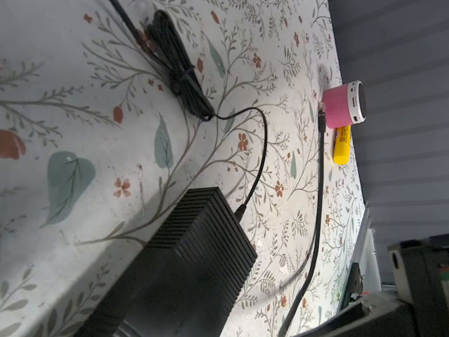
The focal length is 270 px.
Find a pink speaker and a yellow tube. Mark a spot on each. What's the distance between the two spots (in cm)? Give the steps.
Pink speaker: at (344, 100), depth ≈ 43.0 cm
Yellow tube: at (341, 157), depth ≈ 47.0 cm
Gap across the image ≈ 7.7 cm
Depth gap = 47.0 − 43.0 = 4.0 cm
Total distance = √(gap across the image² + depth gap²) = √(7.7² + 4.0²) = 8.7 cm
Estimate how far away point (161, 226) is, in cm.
16.8
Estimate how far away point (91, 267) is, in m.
0.133
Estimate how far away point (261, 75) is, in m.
0.286
